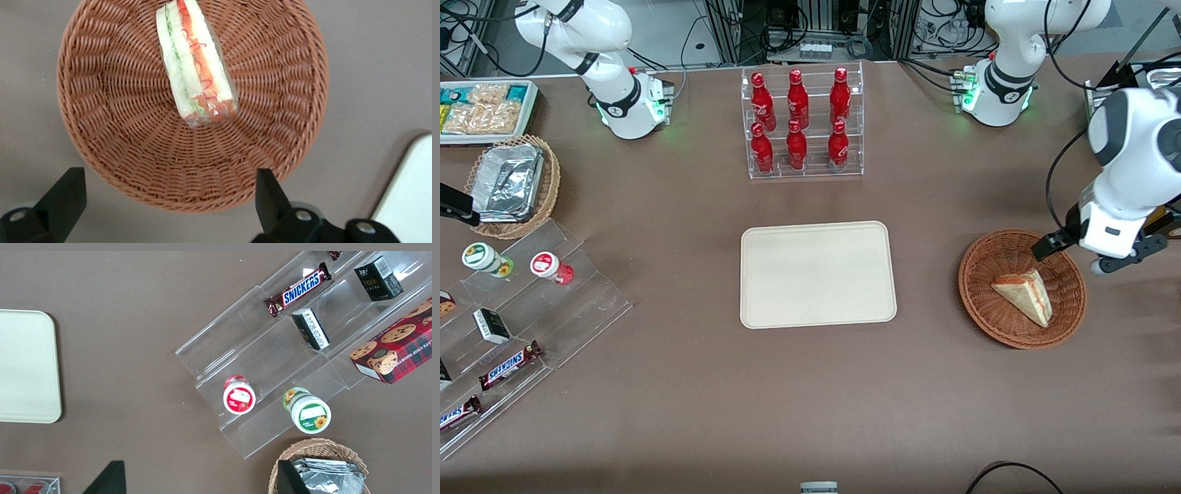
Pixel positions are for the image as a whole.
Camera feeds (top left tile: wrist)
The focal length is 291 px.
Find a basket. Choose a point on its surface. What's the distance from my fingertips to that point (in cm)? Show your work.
Where the fingertips would meet: at (172, 173), depth ≈ 16.3 cm
Basket: at (102, 84), depth ≈ 35.7 cm
Ahead = object depth − fingertip depth = 35.7 − 16.3 = 19.4 cm
Right of the fingertips ≈ -10.1 cm
Down from the fingertips ≈ -4.8 cm
Straight-line distance = √(ahead² + right² + down²) = √(19.4² + (-10.1)² + (-4.8)²) = 22.4 cm
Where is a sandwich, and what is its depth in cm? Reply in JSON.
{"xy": [194, 60], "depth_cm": 25.3}
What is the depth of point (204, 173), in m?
0.359
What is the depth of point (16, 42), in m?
0.363
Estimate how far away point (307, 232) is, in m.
0.095
